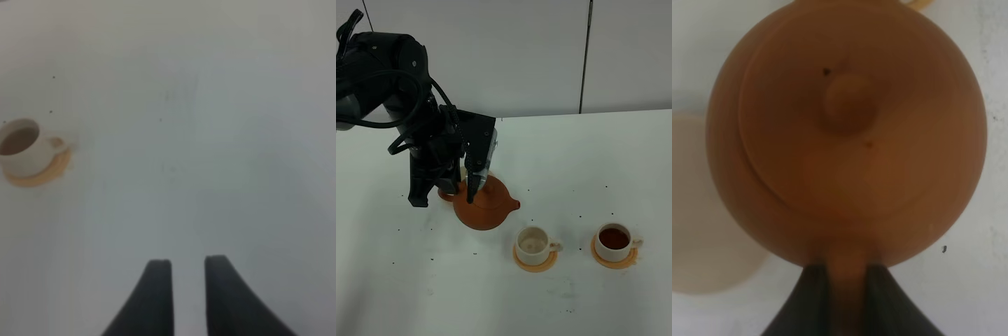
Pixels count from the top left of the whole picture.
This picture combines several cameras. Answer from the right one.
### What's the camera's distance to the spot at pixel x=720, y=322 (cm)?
27.1 centimetres

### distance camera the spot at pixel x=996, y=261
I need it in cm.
24.3 centimetres

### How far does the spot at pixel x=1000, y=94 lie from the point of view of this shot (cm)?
21.5 centimetres

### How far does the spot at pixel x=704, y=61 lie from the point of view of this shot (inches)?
8.4 inches

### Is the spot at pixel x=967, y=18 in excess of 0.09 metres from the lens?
yep

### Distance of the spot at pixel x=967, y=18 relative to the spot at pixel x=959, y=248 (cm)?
12.2 centimetres

